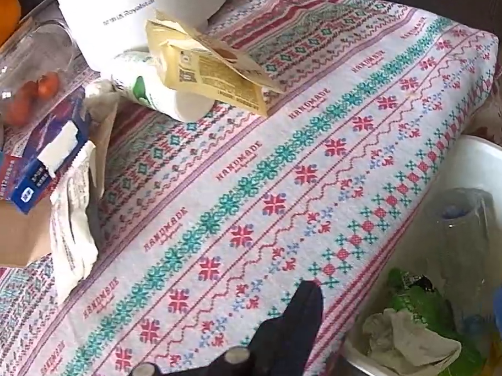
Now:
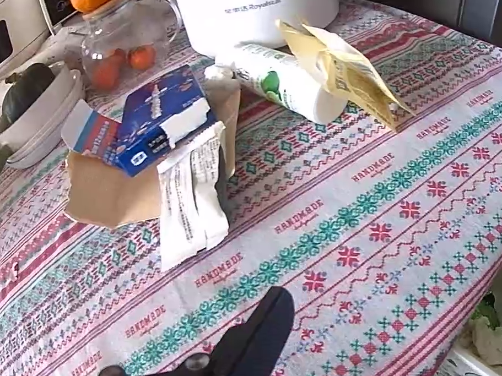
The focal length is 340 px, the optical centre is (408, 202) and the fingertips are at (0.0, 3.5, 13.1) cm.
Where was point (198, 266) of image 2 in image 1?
[85, 296]
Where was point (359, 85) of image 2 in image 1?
[214, 73]
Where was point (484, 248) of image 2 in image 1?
[360, 240]
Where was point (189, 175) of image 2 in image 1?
[66, 203]
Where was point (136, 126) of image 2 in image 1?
[26, 161]
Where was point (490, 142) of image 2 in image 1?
[375, 109]
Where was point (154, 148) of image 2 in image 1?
[37, 181]
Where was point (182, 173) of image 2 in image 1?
[62, 202]
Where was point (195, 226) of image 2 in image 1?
[75, 255]
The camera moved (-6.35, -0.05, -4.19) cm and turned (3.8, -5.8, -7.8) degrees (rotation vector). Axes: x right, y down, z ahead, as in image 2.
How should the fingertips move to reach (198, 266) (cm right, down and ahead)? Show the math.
Same point in image 1: (85, 296)
Lens distortion: too large to triangulate
Depth by eye: about 20.4 cm
Right of the camera: about -14.9 cm
Down from the camera: about 4.5 cm
Offset = (right, down, depth) - fingertips = (-14.9, 4.5, 20.4) - (0.0, 3.5, 13.1) = (-14.9, 1.0, 7.3) cm
Between the fingers? no
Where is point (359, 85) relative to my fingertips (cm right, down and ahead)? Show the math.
Same point in image 1: (214, 73)
Lens distortion: too large to triangulate
Depth by eye: about 23.7 cm
Right of the camera: about -3.6 cm
Down from the camera: about -8.6 cm
Offset = (right, down, depth) - fingertips = (-3.6, -8.6, 23.7) - (0.0, 3.5, 13.1) = (-3.6, -12.1, 10.6) cm
Between the fingers? no
